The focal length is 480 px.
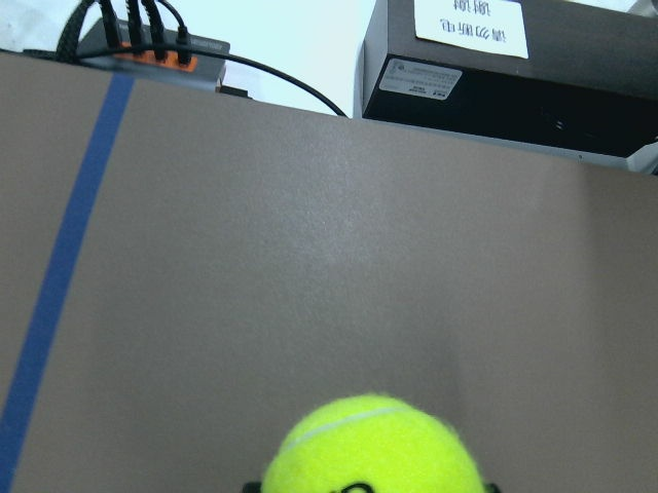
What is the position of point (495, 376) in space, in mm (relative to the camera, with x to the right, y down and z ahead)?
(70, 55, 200)

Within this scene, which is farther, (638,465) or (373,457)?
(638,465)

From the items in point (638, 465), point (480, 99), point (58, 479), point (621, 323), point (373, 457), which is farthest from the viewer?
point (480, 99)

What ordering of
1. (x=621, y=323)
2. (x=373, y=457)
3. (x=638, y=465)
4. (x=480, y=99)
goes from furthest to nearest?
1. (x=480, y=99)
2. (x=621, y=323)
3. (x=638, y=465)
4. (x=373, y=457)

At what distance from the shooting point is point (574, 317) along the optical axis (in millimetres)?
214

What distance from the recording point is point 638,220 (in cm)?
23.7

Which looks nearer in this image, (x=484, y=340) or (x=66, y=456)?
(x=66, y=456)

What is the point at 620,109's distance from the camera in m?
0.341

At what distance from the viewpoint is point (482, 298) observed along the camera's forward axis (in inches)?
8.28

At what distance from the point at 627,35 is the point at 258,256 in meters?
0.324

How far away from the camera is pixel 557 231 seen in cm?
22.7

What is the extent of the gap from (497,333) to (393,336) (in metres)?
0.047

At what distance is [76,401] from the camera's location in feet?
0.566

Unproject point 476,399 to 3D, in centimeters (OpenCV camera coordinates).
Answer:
(6.1, 6.3, 19.5)

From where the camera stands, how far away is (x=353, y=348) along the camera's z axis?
19.4 centimetres

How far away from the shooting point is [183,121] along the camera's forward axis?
0.216 m

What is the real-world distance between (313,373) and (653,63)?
1.106 feet

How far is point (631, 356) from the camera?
0.212 m

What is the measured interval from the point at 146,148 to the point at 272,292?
0.279ft

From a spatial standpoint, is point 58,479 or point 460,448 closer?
point 460,448

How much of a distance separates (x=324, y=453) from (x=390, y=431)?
19 mm

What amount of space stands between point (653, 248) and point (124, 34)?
0.338 metres

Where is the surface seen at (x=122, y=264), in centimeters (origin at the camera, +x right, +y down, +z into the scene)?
(-8.2, 0.8, 19.1)
